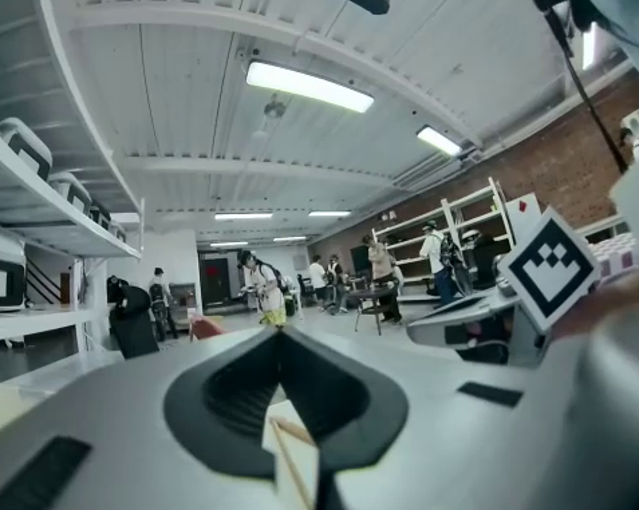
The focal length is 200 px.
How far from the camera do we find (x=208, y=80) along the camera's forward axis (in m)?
1.195

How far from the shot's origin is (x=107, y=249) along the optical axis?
0.891 metres

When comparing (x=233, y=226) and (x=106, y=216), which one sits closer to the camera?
(x=106, y=216)

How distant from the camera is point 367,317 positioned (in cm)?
407.0

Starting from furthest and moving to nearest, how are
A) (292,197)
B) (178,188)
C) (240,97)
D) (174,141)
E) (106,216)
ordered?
(292,197), (178,188), (174,141), (240,97), (106,216)

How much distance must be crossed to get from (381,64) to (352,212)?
12.511 feet

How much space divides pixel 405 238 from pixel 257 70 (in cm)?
452.9

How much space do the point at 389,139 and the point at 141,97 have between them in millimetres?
3214

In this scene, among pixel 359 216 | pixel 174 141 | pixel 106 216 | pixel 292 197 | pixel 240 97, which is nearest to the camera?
pixel 106 216

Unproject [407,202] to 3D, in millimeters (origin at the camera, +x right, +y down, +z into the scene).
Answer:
(2139, -1192, 4680)

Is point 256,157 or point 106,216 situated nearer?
point 106,216

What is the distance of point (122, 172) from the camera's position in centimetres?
177.4

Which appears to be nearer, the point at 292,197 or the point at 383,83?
the point at 383,83

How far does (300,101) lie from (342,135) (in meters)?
0.902

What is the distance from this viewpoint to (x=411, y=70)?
5.113 ft

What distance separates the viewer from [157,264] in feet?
12.257

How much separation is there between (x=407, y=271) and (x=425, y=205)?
5.030ft

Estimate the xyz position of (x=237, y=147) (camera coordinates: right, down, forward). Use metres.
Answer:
(-1.024, -1.391, 2.232)

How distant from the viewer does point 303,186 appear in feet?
12.410

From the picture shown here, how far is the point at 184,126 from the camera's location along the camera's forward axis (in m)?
1.588

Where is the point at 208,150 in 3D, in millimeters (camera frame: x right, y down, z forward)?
(-1393, -1339, 2105)

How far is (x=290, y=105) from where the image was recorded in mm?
1779

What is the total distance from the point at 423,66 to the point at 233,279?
542.1cm
